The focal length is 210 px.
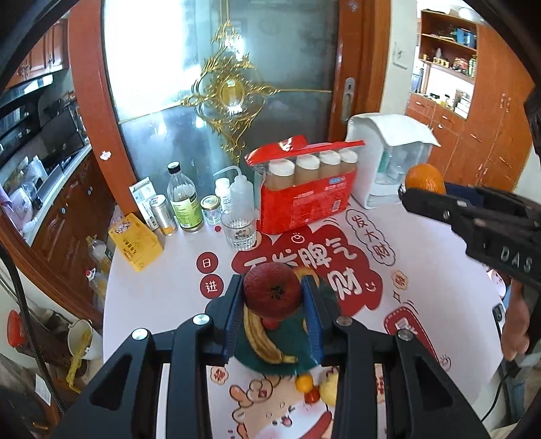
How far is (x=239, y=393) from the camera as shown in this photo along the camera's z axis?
28.9cm

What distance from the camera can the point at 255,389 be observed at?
11.63 inches

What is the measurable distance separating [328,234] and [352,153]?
230 millimetres

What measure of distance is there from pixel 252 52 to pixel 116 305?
705 millimetres

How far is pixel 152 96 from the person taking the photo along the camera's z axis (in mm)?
373

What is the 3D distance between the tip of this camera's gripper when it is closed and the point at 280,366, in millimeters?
280

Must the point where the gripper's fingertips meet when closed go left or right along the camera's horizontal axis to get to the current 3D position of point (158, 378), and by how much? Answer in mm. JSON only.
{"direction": "left", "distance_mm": 44}

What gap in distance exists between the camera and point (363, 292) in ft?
1.41

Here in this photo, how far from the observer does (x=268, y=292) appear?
105mm

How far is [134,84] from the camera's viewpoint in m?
0.33

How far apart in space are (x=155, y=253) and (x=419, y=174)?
1.832 ft

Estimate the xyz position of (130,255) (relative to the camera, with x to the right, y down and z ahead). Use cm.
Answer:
(-35.1, 6.6, 43.8)

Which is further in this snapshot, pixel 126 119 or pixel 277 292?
pixel 126 119

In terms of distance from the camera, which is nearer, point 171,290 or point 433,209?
point 433,209

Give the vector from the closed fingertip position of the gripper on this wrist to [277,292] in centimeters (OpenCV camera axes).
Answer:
(0.5, -0.1, -2.5)

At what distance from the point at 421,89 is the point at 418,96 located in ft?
1.00

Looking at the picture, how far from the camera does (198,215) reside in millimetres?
533

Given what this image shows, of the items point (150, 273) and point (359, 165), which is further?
point (359, 165)

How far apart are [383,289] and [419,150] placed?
17.37 inches

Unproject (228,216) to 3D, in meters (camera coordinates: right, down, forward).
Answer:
(-0.105, -0.032, 0.523)

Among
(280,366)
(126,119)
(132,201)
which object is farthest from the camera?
(132,201)

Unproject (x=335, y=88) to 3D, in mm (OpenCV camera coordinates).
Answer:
(194, -411, 487)

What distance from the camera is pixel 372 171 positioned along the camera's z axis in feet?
1.68

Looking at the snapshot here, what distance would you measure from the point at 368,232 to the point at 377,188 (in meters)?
0.13

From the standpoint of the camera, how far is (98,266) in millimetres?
1126

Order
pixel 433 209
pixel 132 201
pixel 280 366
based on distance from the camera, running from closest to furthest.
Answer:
pixel 433 209 → pixel 280 366 → pixel 132 201

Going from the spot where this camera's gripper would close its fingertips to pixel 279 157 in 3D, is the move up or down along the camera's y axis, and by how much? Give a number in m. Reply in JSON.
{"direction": "up", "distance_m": 0.184}
